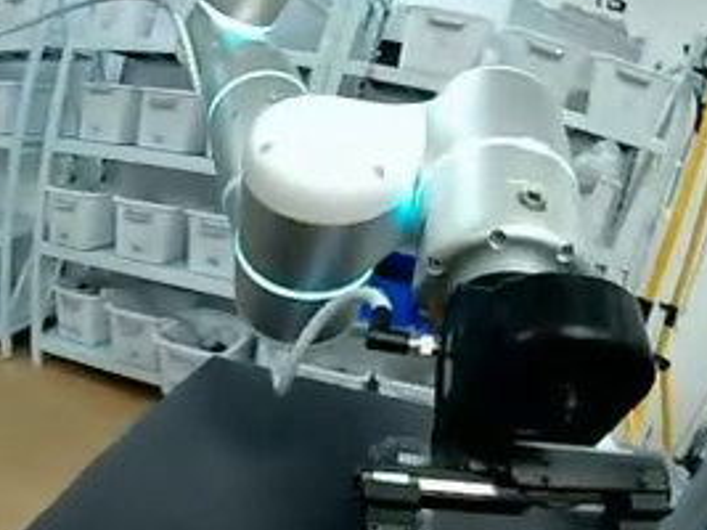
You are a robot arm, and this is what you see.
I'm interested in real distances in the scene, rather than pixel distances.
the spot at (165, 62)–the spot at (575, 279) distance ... 2603 millimeters
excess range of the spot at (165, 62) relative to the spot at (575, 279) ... 2212 millimeters
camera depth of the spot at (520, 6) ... 2155 millimeters
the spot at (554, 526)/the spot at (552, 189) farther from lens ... the spot at (554, 526)
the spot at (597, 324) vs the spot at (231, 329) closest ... the spot at (597, 324)
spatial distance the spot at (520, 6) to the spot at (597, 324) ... 2366 millimeters
